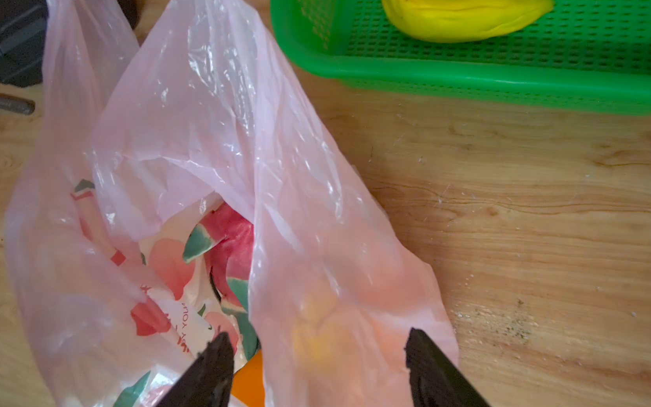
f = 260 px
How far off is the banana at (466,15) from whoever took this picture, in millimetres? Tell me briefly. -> The depth is 242 millimeters.
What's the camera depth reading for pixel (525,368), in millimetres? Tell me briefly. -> It's roughly 238 millimeters from the lens.
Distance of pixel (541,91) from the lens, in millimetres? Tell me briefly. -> The camera is 172 millimeters from pixel (541,91).
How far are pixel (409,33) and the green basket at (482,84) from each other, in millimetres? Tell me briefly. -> Close to 126 millimeters.
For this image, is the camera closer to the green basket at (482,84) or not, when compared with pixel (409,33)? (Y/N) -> Y.
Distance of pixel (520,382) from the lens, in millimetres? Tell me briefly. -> About 238 millimeters.
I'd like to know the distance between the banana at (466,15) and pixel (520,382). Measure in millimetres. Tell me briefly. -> It comes to 312 millimeters.
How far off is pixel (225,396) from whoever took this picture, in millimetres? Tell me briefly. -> Depth: 81 millimeters.
